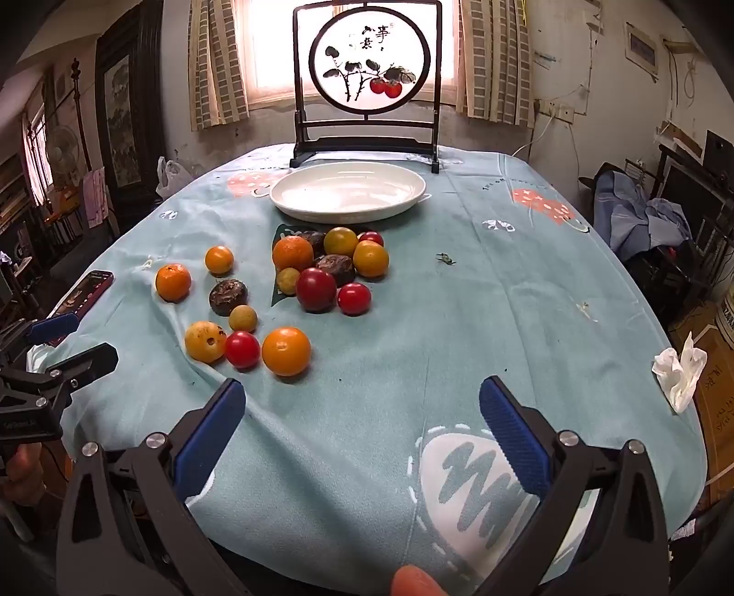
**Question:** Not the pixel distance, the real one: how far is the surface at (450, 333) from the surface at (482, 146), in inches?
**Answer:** 47.6 inches

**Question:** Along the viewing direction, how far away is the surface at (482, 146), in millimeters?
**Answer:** I'd estimate 1077 millimeters.

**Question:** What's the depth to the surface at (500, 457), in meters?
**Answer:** It's roughly 0.143 meters from the lens.

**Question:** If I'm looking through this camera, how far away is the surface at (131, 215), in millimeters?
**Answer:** Somewhere near 1333 millimeters.

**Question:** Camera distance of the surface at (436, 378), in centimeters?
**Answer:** Roughly 20.3 centimeters.

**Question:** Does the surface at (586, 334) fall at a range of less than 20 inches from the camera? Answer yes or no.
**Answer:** Yes

